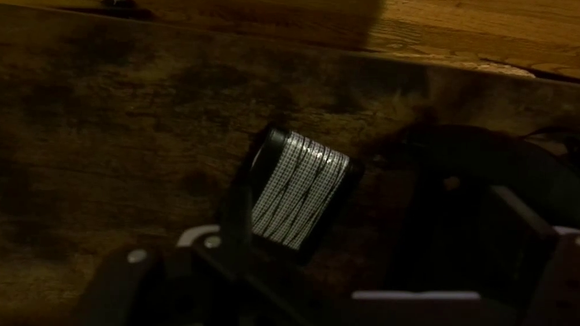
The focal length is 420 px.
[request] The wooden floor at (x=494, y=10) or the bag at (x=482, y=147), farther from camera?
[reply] The wooden floor
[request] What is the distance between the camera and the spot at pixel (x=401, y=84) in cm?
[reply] ~35.7 cm
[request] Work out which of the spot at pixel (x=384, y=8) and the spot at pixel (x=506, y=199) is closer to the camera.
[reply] The spot at pixel (x=506, y=199)
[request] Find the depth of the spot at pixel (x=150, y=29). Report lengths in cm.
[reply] ~33.2 cm
